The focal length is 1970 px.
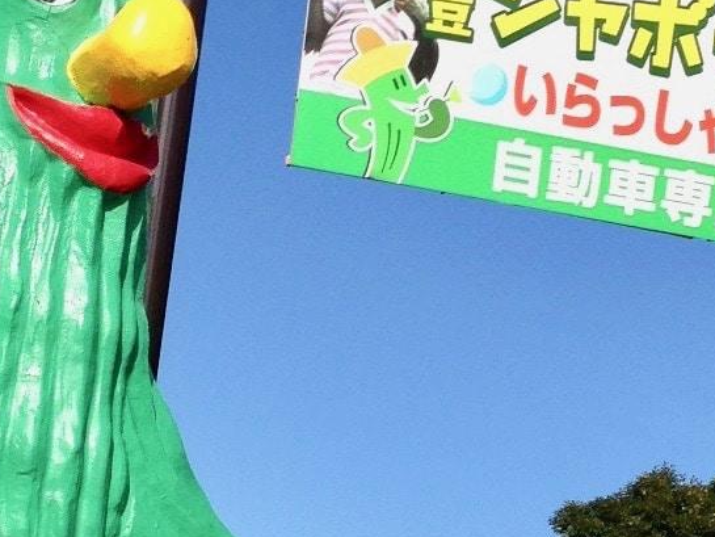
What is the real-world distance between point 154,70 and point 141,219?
0.43m

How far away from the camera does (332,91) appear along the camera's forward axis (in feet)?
19.9

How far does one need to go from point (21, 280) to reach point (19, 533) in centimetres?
51

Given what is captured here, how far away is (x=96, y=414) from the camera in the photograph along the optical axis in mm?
3938

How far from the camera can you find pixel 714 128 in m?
6.24

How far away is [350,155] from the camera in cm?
599

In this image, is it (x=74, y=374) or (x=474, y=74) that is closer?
(x=74, y=374)

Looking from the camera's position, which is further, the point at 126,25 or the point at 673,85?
the point at 673,85

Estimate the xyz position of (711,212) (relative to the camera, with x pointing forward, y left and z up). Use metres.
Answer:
(6.13, -1.10, 0.18)

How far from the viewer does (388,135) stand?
6011 mm

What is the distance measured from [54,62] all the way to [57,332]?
56 centimetres

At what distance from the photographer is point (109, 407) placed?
13.0 ft

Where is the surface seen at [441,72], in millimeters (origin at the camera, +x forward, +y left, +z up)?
(6171, -264, 614)

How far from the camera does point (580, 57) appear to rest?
245 inches

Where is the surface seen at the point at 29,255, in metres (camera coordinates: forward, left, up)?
(3.97, 0.66, 0.03)

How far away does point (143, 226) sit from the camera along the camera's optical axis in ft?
13.8

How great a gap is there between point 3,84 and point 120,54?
0.31 m

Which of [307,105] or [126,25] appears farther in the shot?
[307,105]

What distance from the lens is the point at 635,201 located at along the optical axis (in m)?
6.10

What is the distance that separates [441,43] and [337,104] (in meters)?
0.41

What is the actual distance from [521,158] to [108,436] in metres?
2.44
